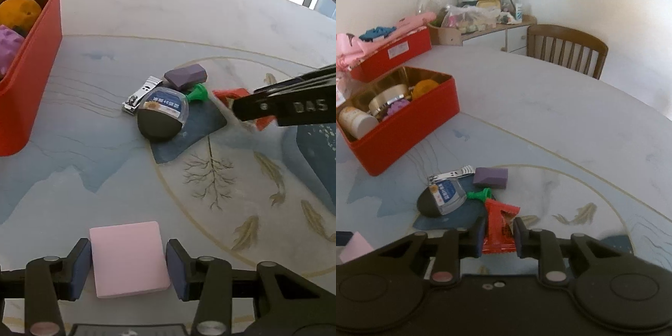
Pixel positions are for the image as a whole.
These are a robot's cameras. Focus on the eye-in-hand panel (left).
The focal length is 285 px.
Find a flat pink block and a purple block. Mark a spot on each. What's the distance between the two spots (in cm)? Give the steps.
Flat pink block: at (128, 259), depth ≈ 14.8 cm
Purple block: at (186, 74), depth ≈ 25.0 cm
Offset in the image plane ≈ 15.0 cm
Depth offset = 25.0 − 14.8 = 10.2 cm
Straight-line distance = √(offset in the image plane² + depth offset²) = √(15.0² + 10.2²) = 18.1 cm
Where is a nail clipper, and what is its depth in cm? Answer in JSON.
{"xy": [144, 90], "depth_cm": 24.5}
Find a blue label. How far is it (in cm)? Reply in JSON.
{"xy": [170, 100], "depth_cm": 22.4}
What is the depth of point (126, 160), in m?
0.211
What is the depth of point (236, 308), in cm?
15.6
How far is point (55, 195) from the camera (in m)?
0.191
